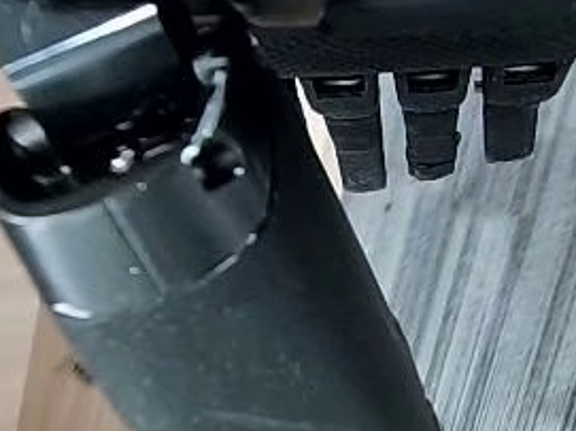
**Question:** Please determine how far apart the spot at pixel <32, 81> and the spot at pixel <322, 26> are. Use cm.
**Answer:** 2.8

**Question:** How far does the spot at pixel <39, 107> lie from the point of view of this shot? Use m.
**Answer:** 0.066

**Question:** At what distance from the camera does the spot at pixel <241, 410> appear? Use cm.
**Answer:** 6.8

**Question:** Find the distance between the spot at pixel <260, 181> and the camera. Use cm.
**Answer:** 6.6

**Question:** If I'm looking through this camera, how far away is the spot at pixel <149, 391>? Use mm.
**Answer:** 68

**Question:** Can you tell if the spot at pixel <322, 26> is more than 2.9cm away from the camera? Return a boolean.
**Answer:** true

